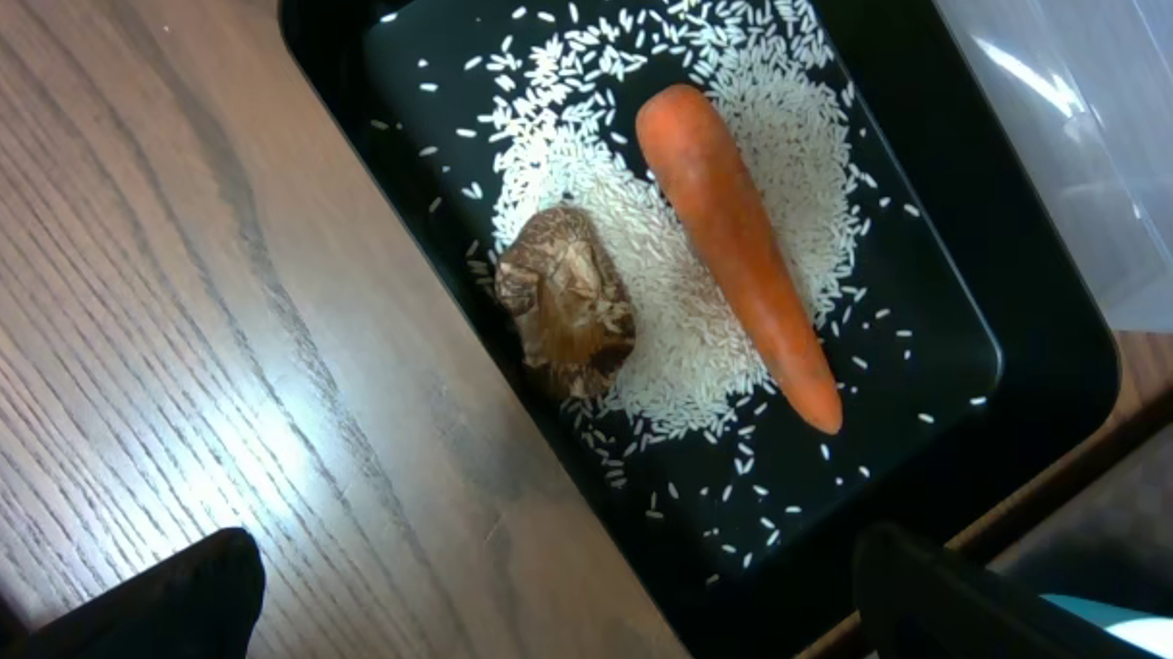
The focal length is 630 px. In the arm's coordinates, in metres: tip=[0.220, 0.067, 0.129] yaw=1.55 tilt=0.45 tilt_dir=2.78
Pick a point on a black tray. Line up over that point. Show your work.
Black tray: at (1011, 344)
Going straight down, the gripper lands at: (497, 414)
Gap right in the image ≈ 0.207 m
Gap up in the image ≈ 0.026 m
Image right, in the arm's axes = (cos(yaw), sin(yaw)) = (cos(1.55), sin(1.55)) = (0.021, 1.000)
Image up, in the arm's axes = (-sin(yaw), cos(yaw)) = (-1.000, 0.021)
Move = gap right × image right + gap up × image up = 0.207 × (0.021, 1.000) + 0.026 × (-1.000, 0.021) = (-0.022, 0.208) m
Target = tip + move = (0.220, 0.067) + (-0.022, 0.208) = (0.198, 0.275) m
Length of the move = √((-0.022)² + 0.208²) = 0.209 m
Lined up to begin with (within 0.02 m)? 0.209 ≥ 0.02, so no
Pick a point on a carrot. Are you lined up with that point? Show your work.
Carrot: at (685, 140)
Going straight down, the gripper lands at: (497, 414)
Gap right in the image ≈ 0.060 m
Gap up in the image ≈ 0.095 m
Image right, in the arm's axes = (cos(yaw), sin(yaw)) = (cos(1.55), sin(1.55)) = (0.021, 1.000)
Image up, in the arm's axes = (-sin(yaw), cos(yaw)) = (-1.000, 0.021)
Move = gap right × image right + gap up × image up = 0.060 × (0.021, 1.000) + 0.095 × (-1.000, 0.021) = (-0.094, 0.062) m
Target = tip + move = (0.220, 0.067) + (-0.094, 0.062) = (0.126, 0.129) m
Length of the move = √((-0.094)² + 0.062²) = 0.113 m
Lined up (within 0.02 m)? 0.113 ≥ 0.02, so no
